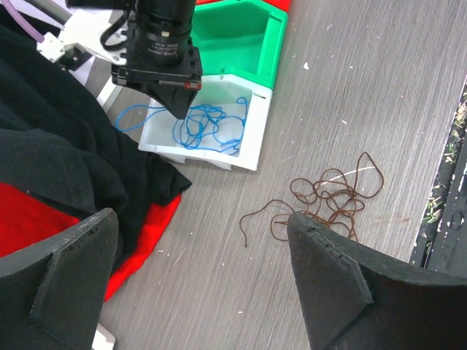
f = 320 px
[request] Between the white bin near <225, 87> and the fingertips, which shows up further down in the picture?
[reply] The fingertips.
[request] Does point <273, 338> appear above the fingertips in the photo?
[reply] No.
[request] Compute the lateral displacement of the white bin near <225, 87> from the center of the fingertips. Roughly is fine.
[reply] 3 centimeters to the right.
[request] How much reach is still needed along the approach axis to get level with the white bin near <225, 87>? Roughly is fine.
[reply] 31 centimeters.
